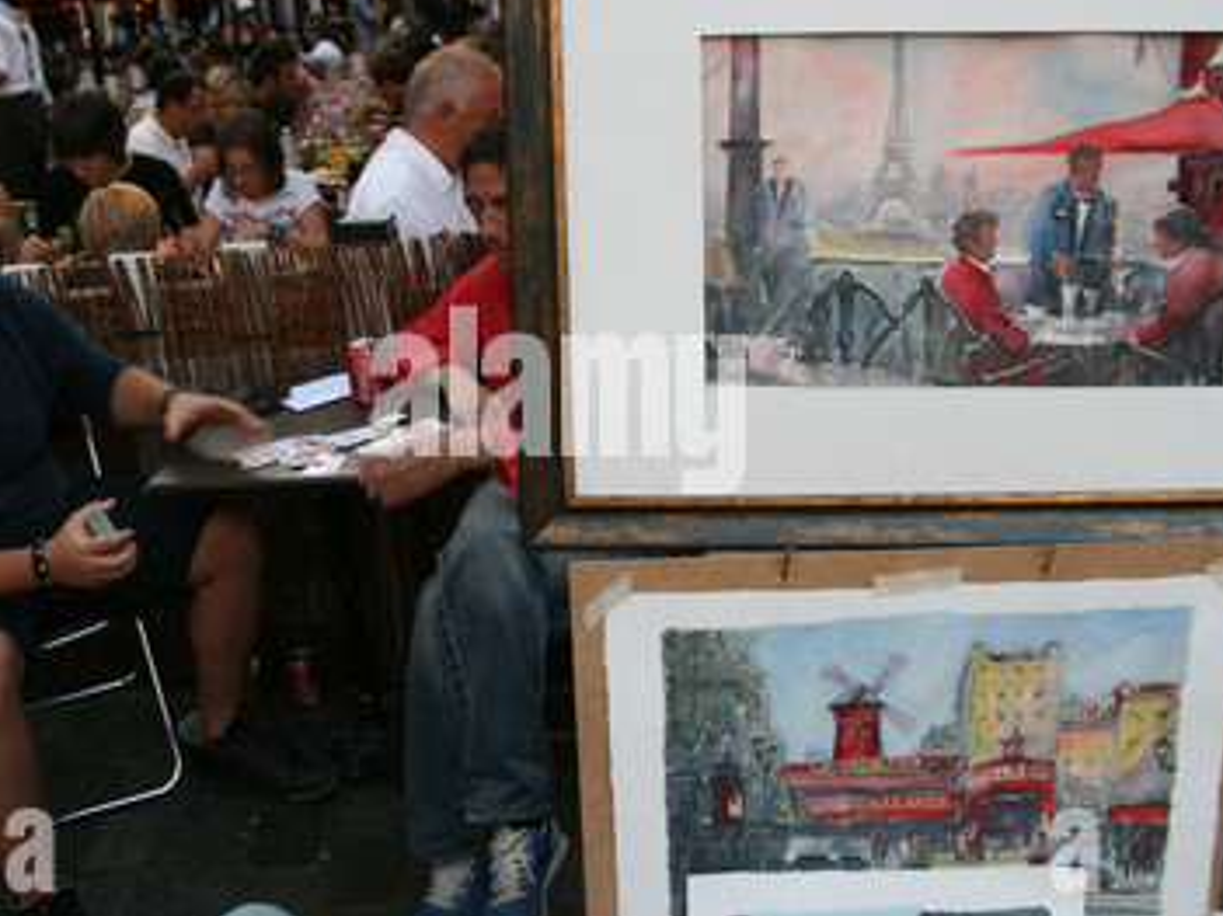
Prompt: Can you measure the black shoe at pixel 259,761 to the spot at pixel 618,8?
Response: 6.8 ft.

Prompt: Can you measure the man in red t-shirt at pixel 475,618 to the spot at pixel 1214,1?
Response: 4.4 ft.

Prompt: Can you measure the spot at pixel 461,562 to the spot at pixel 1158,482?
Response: 3.8 ft.

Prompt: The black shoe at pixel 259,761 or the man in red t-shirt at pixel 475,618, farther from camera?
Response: The black shoe.

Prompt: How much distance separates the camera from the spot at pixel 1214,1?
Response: 5.2 ft.

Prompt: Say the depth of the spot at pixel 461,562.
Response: 8.4 ft.

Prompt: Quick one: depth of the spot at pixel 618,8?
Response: 5.2 ft.

